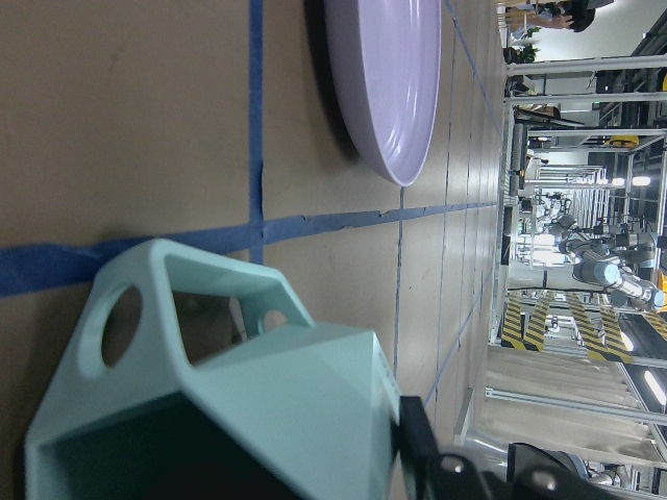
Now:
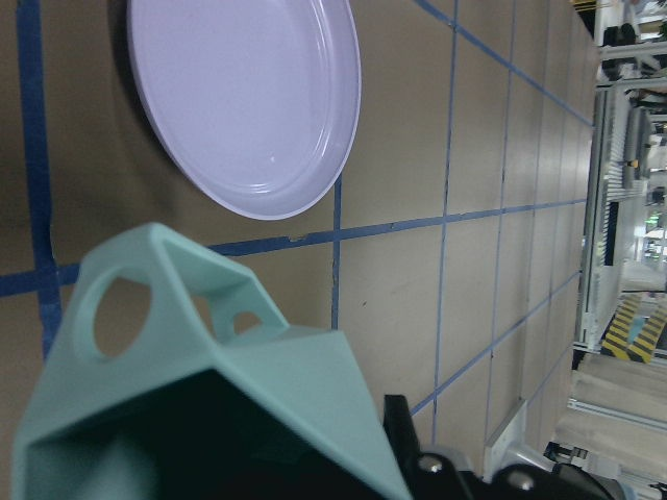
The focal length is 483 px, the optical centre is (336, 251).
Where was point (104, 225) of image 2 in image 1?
[292, 178]
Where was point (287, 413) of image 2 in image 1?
moved
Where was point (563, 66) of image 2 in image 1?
[493, 77]
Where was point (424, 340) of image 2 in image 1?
[433, 327]
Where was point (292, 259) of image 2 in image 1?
[380, 236]
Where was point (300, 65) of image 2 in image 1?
[396, 33]
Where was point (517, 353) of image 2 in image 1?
[468, 344]
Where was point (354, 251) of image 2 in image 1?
[407, 233]
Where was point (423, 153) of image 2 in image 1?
[438, 142]
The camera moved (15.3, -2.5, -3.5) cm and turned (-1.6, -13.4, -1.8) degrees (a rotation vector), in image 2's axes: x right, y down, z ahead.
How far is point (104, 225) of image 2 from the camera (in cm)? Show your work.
Match in image 1: (292, 178)
Lens distortion: small
Without the rotation = (292, 178) rotated by (1.6, 13.4, 1.8) degrees = (408, 164)
Parallax in x = 408 - 104 = 304 px
Pixels from centre = 408 - 336 = 72 px
Depth = (focal length × move right - pixels from centre × move ahead) / parallax = (483 × 15.3 - 72 × (-3.5)) / 304 = (7389.9 - (-252)) / 304 = 7641.9 / 304 = 25.1 cm
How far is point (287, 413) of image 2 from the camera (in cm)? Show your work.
Match in image 1: it moved, so can't triangulate
Depth ≈ 10.3 cm
